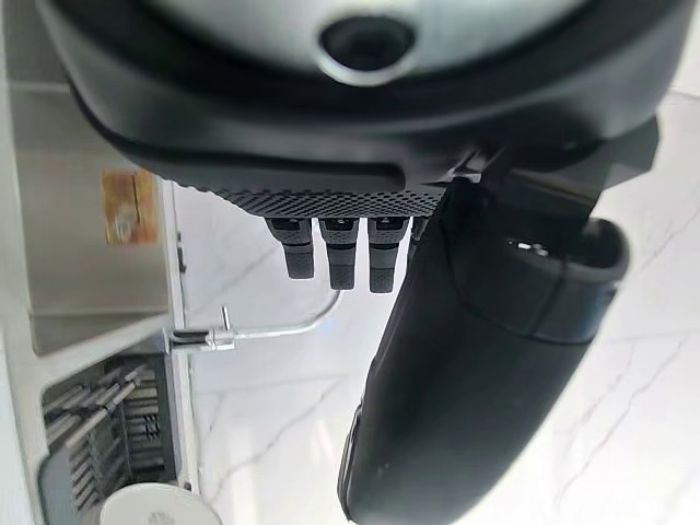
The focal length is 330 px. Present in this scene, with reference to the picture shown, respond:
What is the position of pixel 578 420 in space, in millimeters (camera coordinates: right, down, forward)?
(514, 349, 807)

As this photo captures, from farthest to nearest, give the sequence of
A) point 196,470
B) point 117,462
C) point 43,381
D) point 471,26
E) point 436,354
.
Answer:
point 196,470 → point 117,462 → point 43,381 → point 436,354 → point 471,26

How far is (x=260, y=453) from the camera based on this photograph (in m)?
0.72

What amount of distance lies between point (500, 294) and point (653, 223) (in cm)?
106.9

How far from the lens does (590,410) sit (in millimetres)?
815

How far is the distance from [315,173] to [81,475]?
48.6 cm

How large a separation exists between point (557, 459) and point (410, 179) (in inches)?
38.41

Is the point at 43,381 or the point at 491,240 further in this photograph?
the point at 43,381

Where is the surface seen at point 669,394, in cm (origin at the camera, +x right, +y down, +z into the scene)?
(81.9, 31.7, 89.0)

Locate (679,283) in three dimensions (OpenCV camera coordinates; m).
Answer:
(0.835, 0.018, 0.879)

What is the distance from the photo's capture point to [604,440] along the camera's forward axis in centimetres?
83.3

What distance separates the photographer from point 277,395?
2.387 ft

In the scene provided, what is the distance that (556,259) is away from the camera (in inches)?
2.03

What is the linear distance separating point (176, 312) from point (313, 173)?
1.966 feet

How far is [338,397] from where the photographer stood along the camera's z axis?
30.45 inches

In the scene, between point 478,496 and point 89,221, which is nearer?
point 478,496

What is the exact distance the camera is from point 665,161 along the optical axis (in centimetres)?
84.6

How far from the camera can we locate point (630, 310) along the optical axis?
0.83 meters

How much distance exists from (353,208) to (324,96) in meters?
0.06

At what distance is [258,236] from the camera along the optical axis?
69.4 cm

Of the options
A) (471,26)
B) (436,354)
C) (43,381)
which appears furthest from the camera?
(43,381)

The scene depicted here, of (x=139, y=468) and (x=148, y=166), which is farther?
(x=139, y=468)

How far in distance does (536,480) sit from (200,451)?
0.76m
